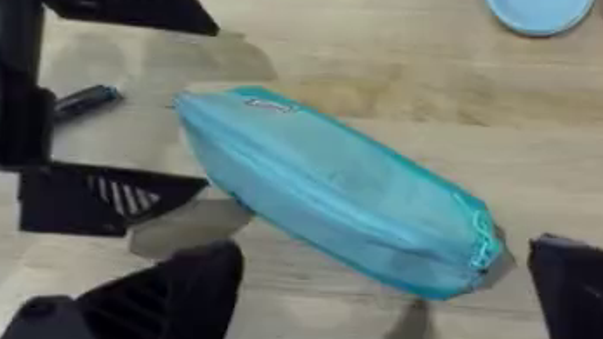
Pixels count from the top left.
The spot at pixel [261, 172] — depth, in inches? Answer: 15.1 inches
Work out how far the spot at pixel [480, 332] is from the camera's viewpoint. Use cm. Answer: 41.0 centimeters
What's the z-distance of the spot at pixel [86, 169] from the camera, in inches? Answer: 15.6 inches
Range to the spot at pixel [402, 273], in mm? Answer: 397 millimeters
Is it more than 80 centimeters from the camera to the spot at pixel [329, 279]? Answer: no
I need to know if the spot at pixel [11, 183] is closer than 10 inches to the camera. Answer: no
